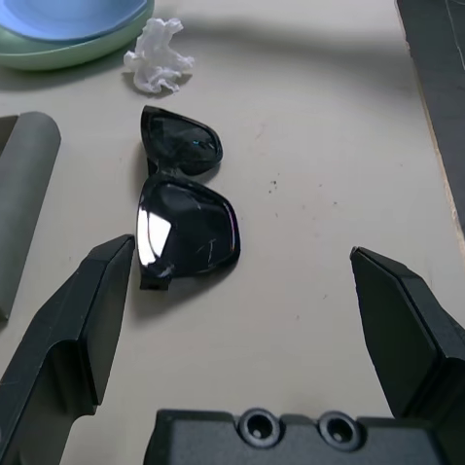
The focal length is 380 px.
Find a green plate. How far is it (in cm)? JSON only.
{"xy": [13, 51], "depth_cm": 39.3}
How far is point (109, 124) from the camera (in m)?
0.307
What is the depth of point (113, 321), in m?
0.102
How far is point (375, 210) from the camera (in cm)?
21.9
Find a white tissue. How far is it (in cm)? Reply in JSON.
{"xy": [156, 65], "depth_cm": 33.9}
